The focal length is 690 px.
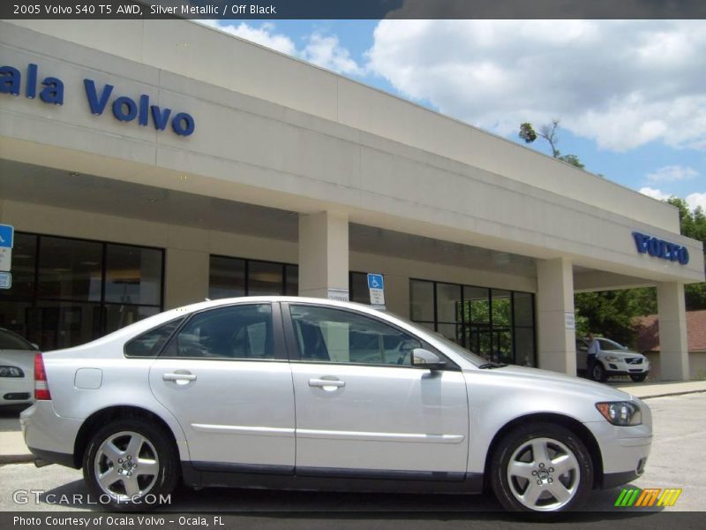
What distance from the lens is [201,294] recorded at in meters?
16.8

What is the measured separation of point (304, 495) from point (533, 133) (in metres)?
57.4

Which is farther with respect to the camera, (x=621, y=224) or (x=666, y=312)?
(x=666, y=312)

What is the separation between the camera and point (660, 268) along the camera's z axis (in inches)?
928

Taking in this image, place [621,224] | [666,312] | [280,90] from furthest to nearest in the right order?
[666,312], [621,224], [280,90]

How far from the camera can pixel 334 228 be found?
13250mm

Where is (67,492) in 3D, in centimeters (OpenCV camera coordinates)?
(-245, 195, 591)

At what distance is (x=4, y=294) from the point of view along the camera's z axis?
1445 cm

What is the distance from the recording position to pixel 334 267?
13.1m

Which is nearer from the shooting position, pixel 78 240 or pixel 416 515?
pixel 416 515

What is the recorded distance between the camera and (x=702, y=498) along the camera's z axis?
605 cm

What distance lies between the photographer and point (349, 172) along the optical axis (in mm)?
13078

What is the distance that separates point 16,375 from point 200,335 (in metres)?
6.55

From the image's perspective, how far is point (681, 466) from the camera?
24.9 ft

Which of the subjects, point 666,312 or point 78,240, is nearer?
point 78,240

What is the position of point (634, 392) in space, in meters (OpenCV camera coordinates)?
(7.65, 3.47, 18.77)

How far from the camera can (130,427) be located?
518 centimetres

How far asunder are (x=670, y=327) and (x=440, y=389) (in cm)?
2365

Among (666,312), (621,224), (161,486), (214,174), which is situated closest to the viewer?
(161,486)

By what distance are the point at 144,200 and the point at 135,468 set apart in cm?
938

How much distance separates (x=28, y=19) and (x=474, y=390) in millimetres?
8823

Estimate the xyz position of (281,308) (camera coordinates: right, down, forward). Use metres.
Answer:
(-0.57, 0.35, 5.55)

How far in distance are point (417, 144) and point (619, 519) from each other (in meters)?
11.6
